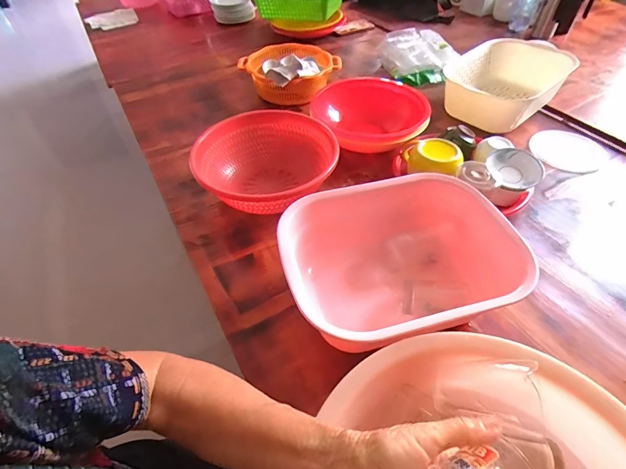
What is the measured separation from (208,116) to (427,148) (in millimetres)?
607

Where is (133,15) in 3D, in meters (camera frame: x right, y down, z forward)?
(-0.758, -0.927, 1.477)

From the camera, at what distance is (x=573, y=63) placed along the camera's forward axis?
782mm

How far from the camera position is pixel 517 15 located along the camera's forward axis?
1.171 m

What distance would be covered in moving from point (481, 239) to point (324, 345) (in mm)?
287

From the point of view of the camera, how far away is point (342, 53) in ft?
4.185

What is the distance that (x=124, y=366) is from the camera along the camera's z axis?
0.933 ft

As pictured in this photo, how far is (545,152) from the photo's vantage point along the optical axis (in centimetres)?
75.7

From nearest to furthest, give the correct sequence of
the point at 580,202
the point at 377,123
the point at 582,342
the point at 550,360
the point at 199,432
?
the point at 199,432
the point at 550,360
the point at 582,342
the point at 580,202
the point at 377,123

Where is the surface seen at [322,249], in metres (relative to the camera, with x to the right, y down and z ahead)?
(0.015, 0.024, 0.552)

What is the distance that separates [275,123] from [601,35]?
1157 millimetres

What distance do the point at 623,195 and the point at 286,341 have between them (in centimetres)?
71.0

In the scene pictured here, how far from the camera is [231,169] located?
0.701m

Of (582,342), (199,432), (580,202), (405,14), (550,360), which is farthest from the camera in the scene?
(405,14)

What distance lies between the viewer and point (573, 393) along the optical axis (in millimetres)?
342

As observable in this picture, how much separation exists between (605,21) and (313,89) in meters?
1.197

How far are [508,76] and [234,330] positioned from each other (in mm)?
921

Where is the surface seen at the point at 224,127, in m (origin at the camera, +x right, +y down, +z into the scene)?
(-0.176, -0.213, 0.692)

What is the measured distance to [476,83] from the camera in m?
0.936

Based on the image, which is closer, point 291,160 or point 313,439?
point 313,439

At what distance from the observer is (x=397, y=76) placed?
0.982 meters

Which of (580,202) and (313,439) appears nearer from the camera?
(313,439)

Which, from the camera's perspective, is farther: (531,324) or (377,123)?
(377,123)
